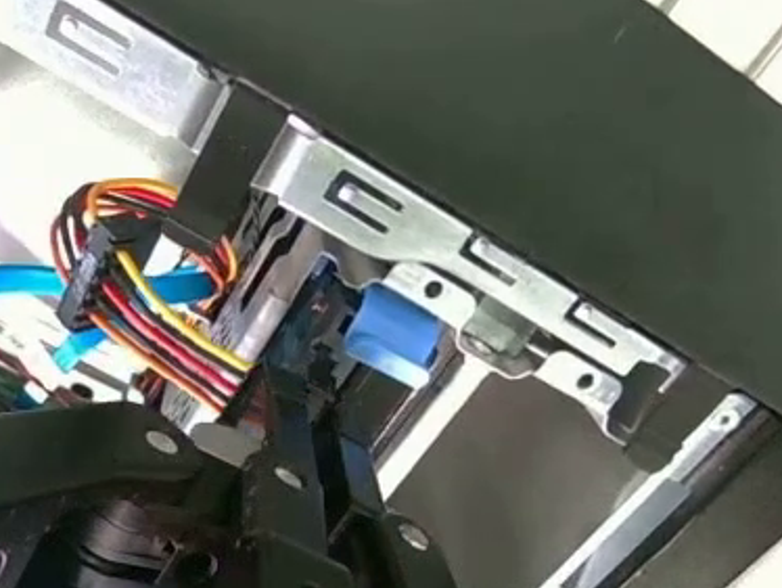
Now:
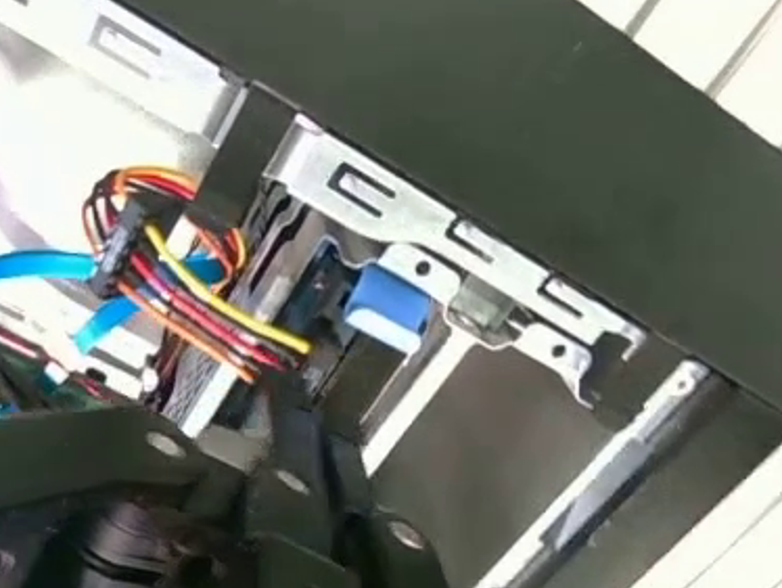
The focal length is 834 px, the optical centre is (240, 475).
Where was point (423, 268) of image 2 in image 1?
[433, 290]
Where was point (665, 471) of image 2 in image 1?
[706, 517]
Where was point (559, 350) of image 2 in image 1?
[586, 380]
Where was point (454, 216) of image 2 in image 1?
[470, 232]
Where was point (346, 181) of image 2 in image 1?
[346, 191]
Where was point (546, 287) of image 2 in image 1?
[574, 312]
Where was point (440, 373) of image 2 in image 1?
[452, 404]
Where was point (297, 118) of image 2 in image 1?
[290, 119]
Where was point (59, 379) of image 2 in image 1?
[39, 399]
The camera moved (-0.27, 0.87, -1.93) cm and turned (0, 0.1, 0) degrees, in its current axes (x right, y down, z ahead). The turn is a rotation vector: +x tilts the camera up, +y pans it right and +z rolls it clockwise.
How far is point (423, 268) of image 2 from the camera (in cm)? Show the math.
Same point in image 1: (433, 290)
Lens distortion: small
With the camera's turn undone = (433, 290) rotated by (0, -0.1, 0) degrees = (431, 290)
Parallax in y = 290 - 268 = 22 px
Pixels from centre = 290 - 475 = -185 px
Depth = (focal length * move down - pixels from centre * move ahead) / parallax = (834 * 0.87 - (-185) * (-1.93)) / 22 = (725.58 - 357.05) / 22 = 368.53 / 22 = 16.8 cm
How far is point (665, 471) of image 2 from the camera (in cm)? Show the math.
Same point in image 1: (706, 517)
Lens distortion: small
With the camera's turn undone = (706, 517) rotated by (0, -0.1, 0) degrees = (704, 517)
Parallax in y = 517 - 471 = 46 px
Pixels from centre = 517 - 475 = 42 px
Depth = (focal length * move down - pixels from centre * move ahead) / parallax = (834 * 0.87 - 42 * (-1.93)) / 46 = (725.58 - (-81.06)) / 46 = 806.64 / 46 = 17.5 cm
